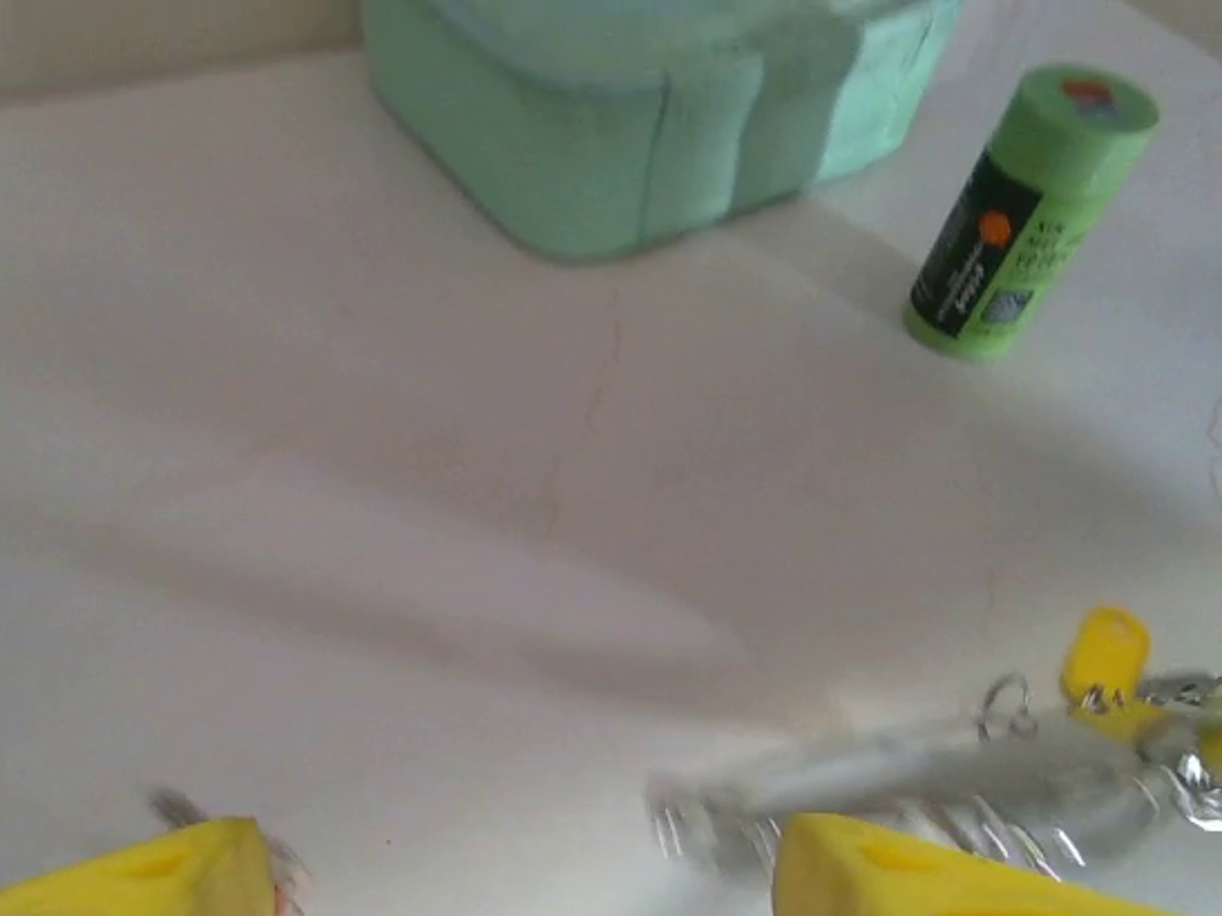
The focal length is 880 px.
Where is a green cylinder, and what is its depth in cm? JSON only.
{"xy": [1075, 128], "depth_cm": 30.7}
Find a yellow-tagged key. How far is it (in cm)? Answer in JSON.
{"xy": [1111, 649], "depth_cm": 30.8}
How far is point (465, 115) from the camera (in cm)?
40.1
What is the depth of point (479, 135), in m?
0.40
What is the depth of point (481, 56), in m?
0.37
